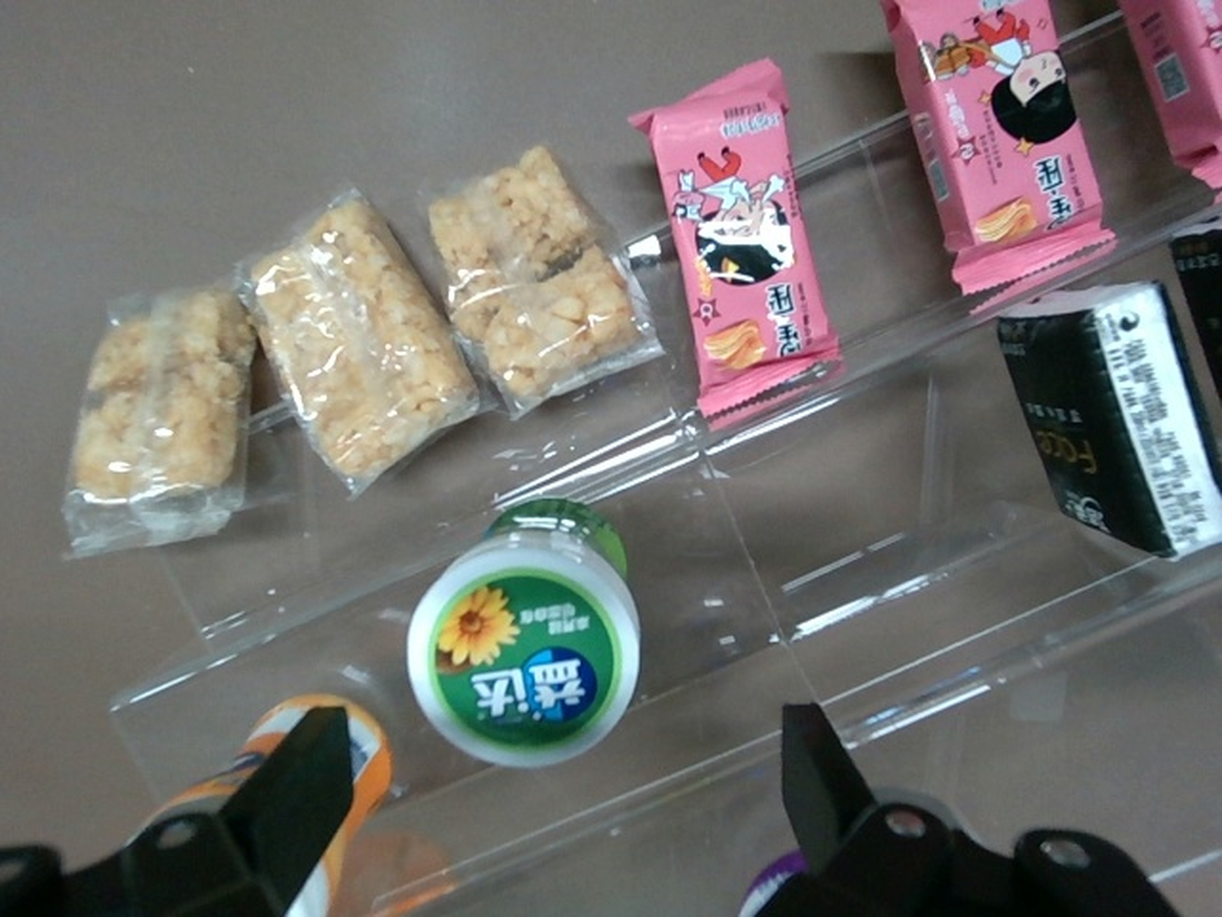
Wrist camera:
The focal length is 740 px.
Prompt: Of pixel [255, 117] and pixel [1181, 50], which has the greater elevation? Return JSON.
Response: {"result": "pixel [1181, 50]"}

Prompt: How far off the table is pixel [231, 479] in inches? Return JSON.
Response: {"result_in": 1.6}

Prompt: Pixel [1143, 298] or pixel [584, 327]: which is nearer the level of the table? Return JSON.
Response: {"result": "pixel [584, 327]"}

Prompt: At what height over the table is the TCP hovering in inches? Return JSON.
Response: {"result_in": 7.4}

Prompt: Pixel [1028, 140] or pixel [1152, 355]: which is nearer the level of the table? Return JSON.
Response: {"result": "pixel [1028, 140]"}

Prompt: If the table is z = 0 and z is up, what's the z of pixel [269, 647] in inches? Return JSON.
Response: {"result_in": 0.9}

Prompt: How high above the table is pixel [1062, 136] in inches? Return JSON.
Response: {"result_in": 2.6}

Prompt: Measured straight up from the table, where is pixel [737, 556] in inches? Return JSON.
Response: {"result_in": 0.0}

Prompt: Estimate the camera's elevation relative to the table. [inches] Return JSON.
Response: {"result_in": 13.2}

